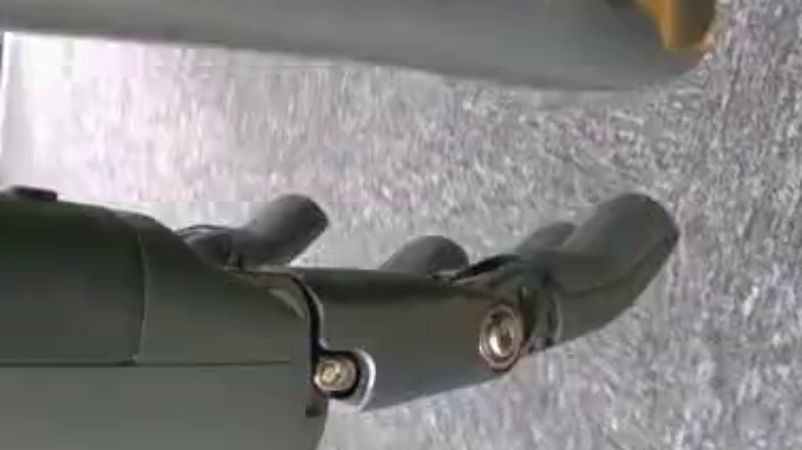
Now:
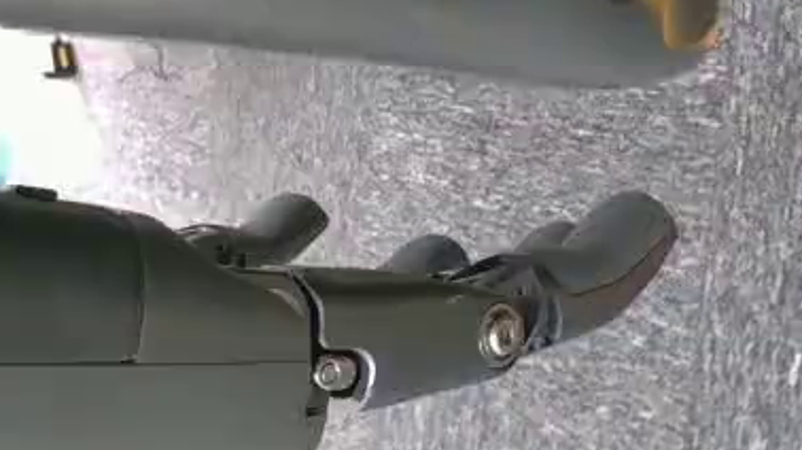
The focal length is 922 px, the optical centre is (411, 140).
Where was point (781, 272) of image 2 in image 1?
[751, 208]
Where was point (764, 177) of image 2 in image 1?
[748, 114]
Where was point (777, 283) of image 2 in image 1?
[745, 218]
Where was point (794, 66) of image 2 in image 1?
[792, 8]
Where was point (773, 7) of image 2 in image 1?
out of view
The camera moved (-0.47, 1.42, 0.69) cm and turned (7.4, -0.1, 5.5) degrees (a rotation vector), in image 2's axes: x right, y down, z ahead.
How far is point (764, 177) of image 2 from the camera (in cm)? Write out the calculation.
In image 1: (748, 114)
Lens distortion: small
Without the rotation = (748, 114) rotated by (-7.4, 0.1, -5.5) degrees = (752, 201)
Disparity in y = 201 - 177 = 24 px
Pixels from centre = 201 - 140 = 61 px
Depth = (focal length · move down - pixels from centre · move ahead) / disparity = (922 · 1.42 - 61 · 0.69) / 24 = (1309.24 - 42.09) / 24 = 1267.15 / 24 = 52.8 cm
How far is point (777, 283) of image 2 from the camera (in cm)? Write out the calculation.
In image 1: (745, 218)
Lens distortion: small
Without the rotation = (745, 218) rotated by (-7.4, 0.1, -5.5) degrees = (764, 306)
Disparity in y = 306 - 283 = 23 px
Pixels from centre = 306 - 140 = 166 px
Depth = (focal length · move down - pixels from centre · move ahead) / disparity = (922 · 1.42 - 166 · 0.69) / 23 = (1309.24 - 114.54) / 23 = 1194.7 / 23 = 51.9 cm
